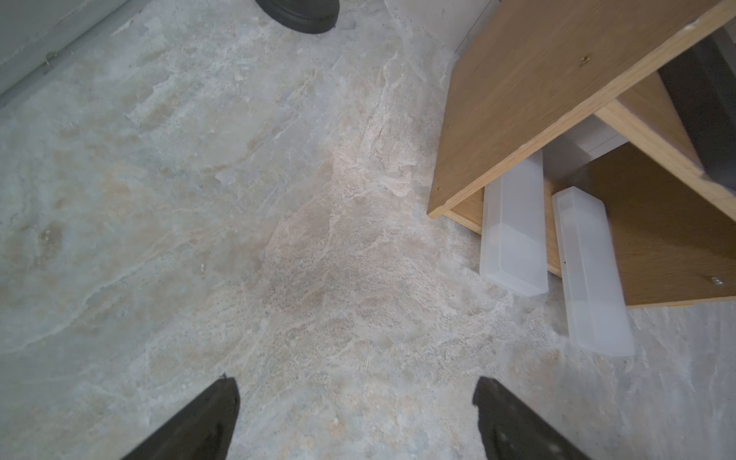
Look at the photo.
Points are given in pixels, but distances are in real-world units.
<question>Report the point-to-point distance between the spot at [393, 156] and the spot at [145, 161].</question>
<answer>They're about 23.6 centimeters apart.</answer>
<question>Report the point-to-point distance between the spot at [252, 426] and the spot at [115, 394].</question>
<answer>They're about 8.8 centimeters apart.</answer>
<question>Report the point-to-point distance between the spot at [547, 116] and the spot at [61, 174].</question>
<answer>They're about 34.9 centimeters apart.</answer>
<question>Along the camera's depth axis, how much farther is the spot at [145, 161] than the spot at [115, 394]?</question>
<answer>It's 4.6 centimeters deeper.</answer>
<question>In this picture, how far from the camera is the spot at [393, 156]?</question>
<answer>30.5 centimeters or so.</answer>
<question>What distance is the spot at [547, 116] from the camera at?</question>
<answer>Estimated at 17.9 centimeters.</answer>
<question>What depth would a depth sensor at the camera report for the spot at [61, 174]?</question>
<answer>That's 18.7 centimeters.</answer>
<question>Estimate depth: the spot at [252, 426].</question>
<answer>18.2 centimeters.</answer>
